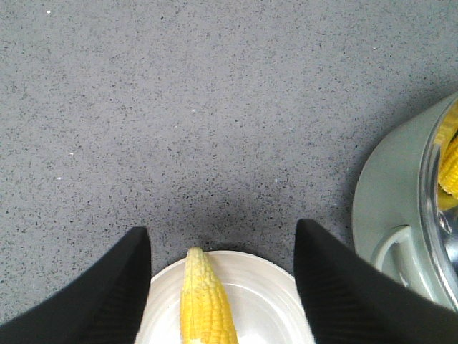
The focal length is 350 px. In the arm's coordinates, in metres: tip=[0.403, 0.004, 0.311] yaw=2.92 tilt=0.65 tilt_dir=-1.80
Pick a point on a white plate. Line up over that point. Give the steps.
White plate: at (268, 311)
Spot straight below the gripper: (212, 251)
Gap right in the image ≈ 0.053 m
Gap up in the image ≈ -0.053 m
Image right, in the arm's axes = (cos(yaw), sin(yaw)) = (cos(2.92), sin(2.92)) = (-0.976, 0.220)
Image up, in the arm's axes = (-sin(yaw), cos(yaw)) = (-0.220, -0.976)
Move = gap right × image right + gap up × image up = 0.053 × (-0.976, 0.220) + (-0.053) × (-0.220, -0.976) = (-0.040, 0.063) m
Target = tip + move = (0.403, 0.004) + (-0.040, 0.063) = (0.363, 0.067) m
Length of the move = √((-0.040)² + 0.063²) = 0.075 m
Lined up to begin with (within 0.02 m)? 0.075 ≥ 0.02, so no
